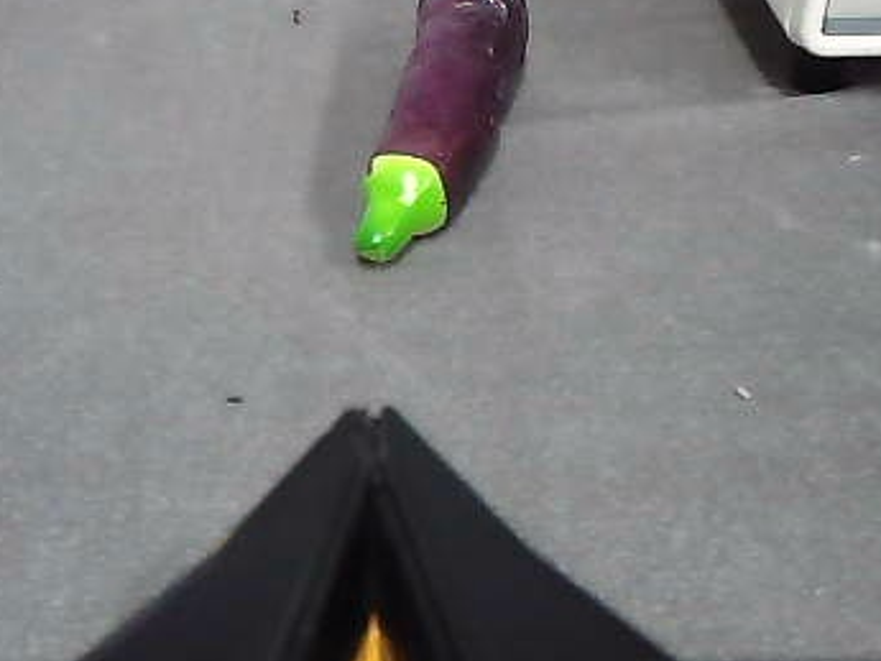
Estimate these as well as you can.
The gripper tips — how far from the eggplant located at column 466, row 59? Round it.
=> 29 centimetres
